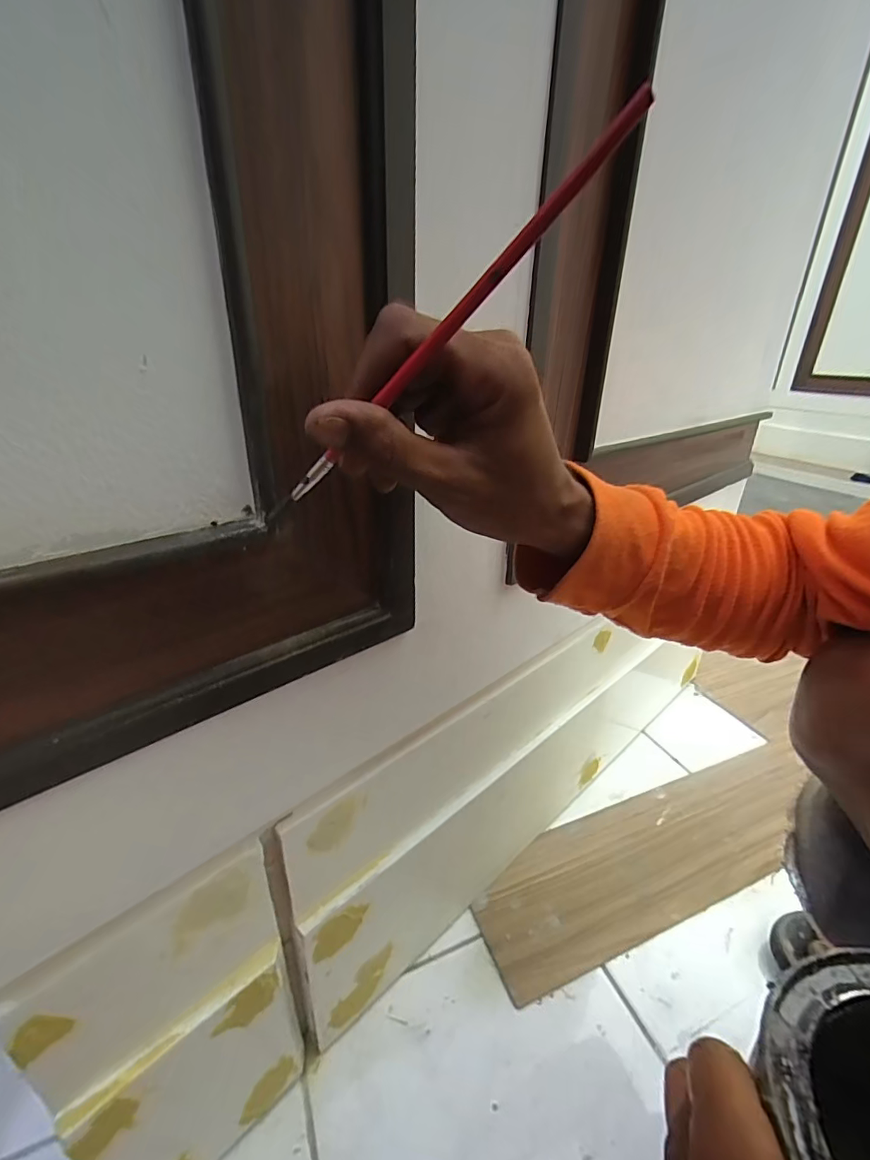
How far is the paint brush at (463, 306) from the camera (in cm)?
17.2
